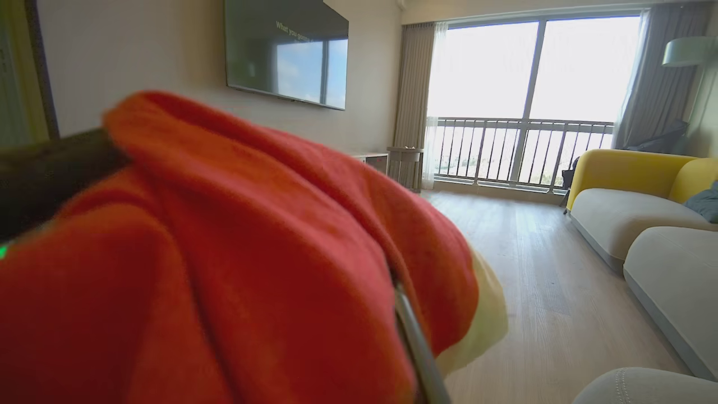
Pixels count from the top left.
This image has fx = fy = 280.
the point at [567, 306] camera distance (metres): 1.1
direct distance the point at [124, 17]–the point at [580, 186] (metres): 3.0
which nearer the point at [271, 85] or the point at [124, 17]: point at [124, 17]
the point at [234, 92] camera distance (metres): 1.6
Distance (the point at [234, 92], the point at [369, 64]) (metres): 1.6
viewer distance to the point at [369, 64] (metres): 2.8
